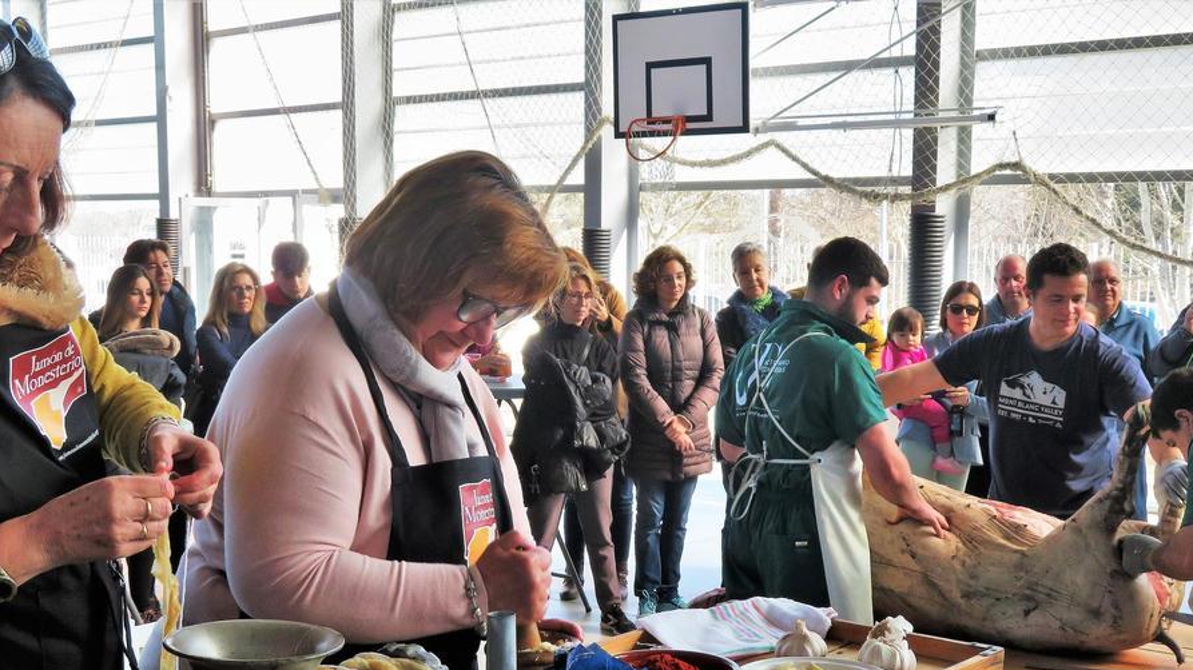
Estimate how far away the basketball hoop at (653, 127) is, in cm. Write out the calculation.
Edges: (624, 132), (684, 132)
True size ≈ 34.8 cm
Size in the image = 684 - 624 = 60 px
Focal length ≈ 1360 px
Depth = focal length · true size / size in the image = 1360 · 34.8 / 60 = 788.8 cm
